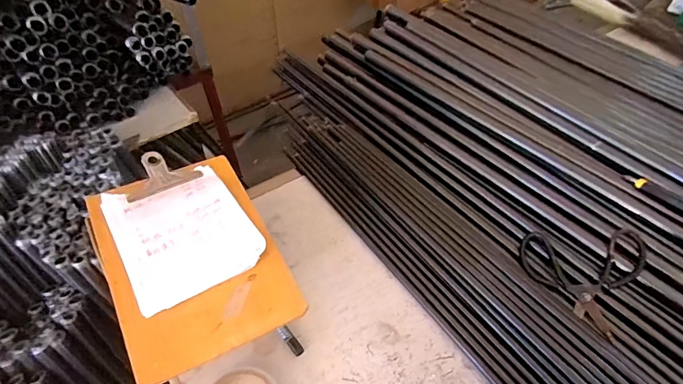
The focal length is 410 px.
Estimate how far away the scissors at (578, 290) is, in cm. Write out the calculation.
Opposite edges: (518, 259), (646, 259)
True span parallel to the image plane ~ 19.5 cm
Span in pixels = 646 - 518 = 128 px
Depth = focal length * true span / span in pixels = 410 * 19.5 / 128 = 62.5 cm
